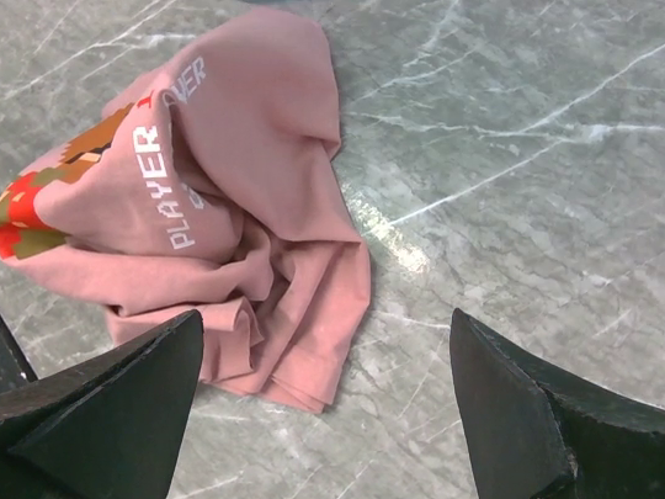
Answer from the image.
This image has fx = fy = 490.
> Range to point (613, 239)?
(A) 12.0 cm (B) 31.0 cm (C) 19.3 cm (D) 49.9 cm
(B)
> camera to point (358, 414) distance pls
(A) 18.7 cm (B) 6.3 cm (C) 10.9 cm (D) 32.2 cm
(D)
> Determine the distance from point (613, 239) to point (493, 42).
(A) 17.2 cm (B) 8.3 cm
(A)
